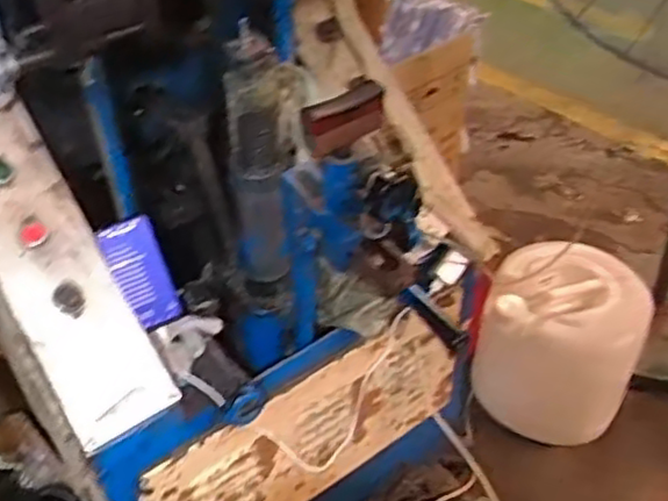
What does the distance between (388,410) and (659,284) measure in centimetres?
97.6

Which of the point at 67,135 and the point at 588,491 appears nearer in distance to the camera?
the point at 67,135

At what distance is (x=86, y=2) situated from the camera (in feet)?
2.508

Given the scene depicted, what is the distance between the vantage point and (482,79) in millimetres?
2594

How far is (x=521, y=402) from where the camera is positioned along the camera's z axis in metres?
1.589

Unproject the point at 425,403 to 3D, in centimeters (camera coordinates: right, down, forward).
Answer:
(15.9, 26.7, 132.6)

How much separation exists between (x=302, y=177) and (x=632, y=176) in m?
1.801

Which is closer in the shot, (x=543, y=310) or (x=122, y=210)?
(x=122, y=210)

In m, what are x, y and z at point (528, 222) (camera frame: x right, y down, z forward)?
(0.565, -0.081, 2.239)

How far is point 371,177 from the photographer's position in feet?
2.491

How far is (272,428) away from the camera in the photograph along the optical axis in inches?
42.00

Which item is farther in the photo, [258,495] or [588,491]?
[588,491]

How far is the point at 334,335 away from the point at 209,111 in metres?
0.416

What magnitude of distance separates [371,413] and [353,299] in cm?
22.9

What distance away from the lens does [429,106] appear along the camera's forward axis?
154.9 cm

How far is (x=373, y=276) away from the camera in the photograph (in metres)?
0.759

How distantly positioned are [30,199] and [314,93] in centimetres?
42.1

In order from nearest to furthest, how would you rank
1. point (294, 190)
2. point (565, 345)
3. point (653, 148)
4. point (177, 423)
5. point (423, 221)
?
point (294, 190)
point (177, 423)
point (423, 221)
point (565, 345)
point (653, 148)

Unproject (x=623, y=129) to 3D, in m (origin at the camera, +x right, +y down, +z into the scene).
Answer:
(0.941, -0.394, 2.519)

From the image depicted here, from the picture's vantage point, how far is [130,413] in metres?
0.918

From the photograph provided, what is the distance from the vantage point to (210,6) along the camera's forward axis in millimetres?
1205

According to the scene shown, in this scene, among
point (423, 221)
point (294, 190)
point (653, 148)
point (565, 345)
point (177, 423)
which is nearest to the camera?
point (294, 190)

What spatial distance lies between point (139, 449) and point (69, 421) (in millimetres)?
93
